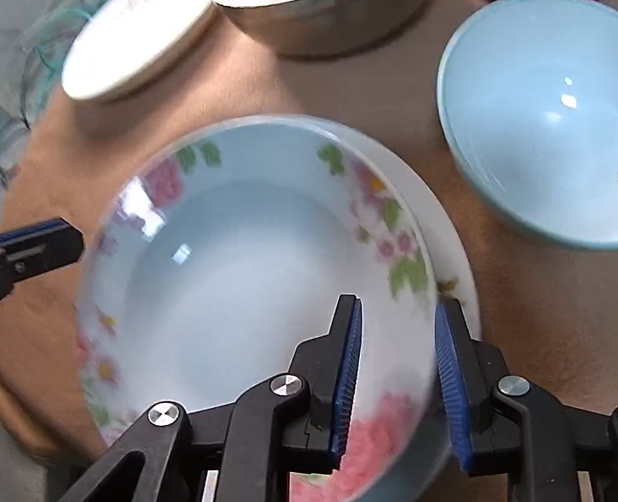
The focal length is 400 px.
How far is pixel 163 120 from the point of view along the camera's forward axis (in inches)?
10.24

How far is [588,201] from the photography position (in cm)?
13.3

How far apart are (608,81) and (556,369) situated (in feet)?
0.419

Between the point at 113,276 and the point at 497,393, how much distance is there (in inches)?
7.35

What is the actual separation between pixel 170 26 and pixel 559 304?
35.9cm

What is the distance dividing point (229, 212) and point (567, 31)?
179 millimetres

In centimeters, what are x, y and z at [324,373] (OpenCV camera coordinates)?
(0.3, 2.7, 8.7)

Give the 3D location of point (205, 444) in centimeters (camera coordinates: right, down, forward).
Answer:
(-2.3, 3.9, 7.4)

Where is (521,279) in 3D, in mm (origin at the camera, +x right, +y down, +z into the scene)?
(89, 14, 155)

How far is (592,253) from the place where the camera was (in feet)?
0.478

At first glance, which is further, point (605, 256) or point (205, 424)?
point (605, 256)

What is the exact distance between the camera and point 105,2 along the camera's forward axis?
416 millimetres

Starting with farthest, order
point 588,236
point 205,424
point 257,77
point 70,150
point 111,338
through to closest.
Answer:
1. point 70,150
2. point 257,77
3. point 111,338
4. point 588,236
5. point 205,424

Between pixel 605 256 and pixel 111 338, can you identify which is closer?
pixel 605 256

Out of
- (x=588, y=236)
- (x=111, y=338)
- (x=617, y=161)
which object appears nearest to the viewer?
(x=588, y=236)

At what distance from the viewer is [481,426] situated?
0.069 meters

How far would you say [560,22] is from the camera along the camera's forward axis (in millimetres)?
124

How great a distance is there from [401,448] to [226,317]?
0.106 metres

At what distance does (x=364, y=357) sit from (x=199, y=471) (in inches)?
3.57

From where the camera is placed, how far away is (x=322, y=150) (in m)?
0.164

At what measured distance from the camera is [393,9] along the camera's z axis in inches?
7.08

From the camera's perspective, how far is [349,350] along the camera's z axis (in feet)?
0.315

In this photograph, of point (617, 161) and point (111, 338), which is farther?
point (111, 338)
